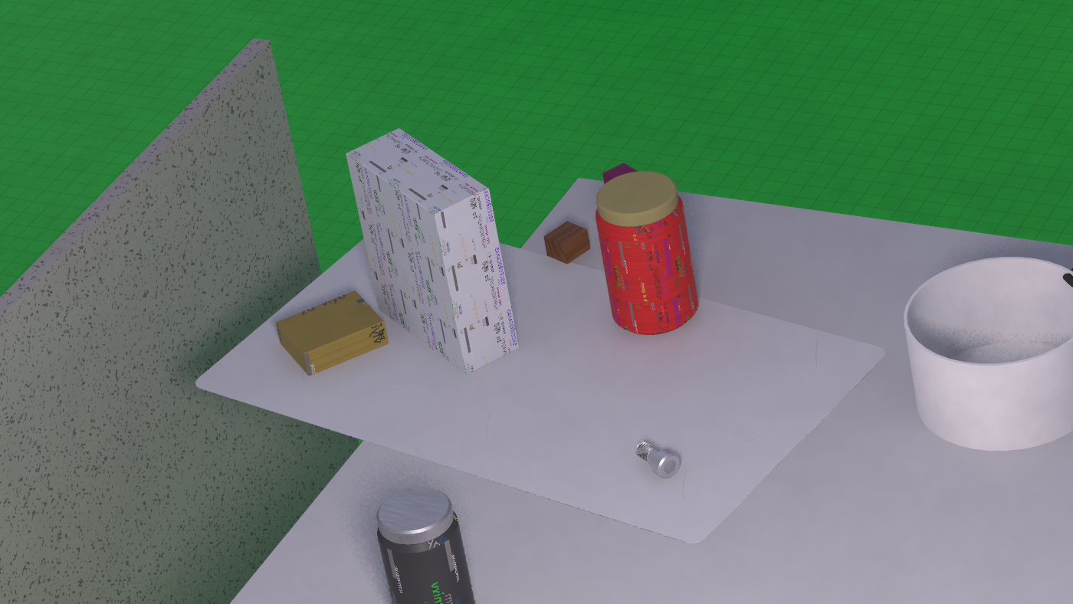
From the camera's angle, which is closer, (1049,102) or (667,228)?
(667,228)

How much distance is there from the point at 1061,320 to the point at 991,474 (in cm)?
19.2

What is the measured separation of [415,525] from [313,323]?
0.50 metres

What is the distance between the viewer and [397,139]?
12.063ft

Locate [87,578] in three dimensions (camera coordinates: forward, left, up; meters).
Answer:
(3.853, 0.447, -0.275)

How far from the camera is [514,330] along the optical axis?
12.034 feet

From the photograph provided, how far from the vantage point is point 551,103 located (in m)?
5.70

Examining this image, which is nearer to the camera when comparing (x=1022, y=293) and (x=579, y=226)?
(x=1022, y=293)

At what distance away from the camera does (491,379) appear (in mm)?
3644

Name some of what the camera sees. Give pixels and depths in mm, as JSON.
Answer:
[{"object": "pot", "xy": [994, 352], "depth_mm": 3549}, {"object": "block", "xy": [567, 242], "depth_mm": 3779}]

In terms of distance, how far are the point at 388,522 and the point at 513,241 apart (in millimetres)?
2157

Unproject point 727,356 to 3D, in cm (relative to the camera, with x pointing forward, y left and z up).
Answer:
(361.5, -17.9, -5.1)

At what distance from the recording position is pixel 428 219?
357.3 cm

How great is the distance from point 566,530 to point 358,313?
40.2cm

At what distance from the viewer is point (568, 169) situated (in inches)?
218.22

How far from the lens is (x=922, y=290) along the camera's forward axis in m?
3.49

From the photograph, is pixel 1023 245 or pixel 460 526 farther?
pixel 1023 245

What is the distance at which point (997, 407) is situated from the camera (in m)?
3.40
